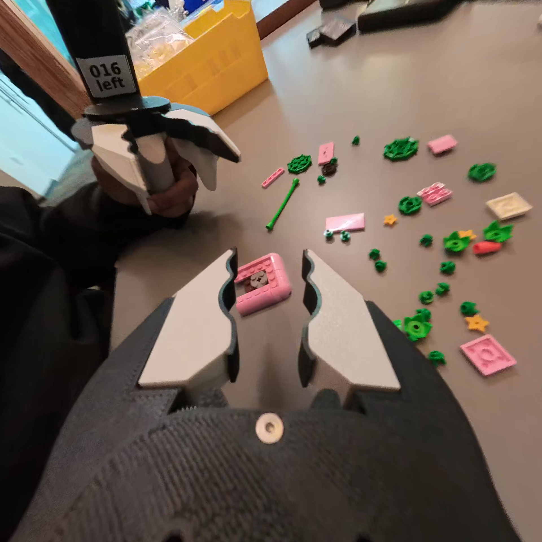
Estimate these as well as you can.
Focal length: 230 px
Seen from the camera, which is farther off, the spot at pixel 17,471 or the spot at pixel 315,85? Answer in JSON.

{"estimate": "spot at pixel 315,85"}

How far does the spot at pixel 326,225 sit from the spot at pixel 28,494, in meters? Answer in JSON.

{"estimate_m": 0.294}

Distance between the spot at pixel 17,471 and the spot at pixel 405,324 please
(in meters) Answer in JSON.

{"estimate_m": 0.276}

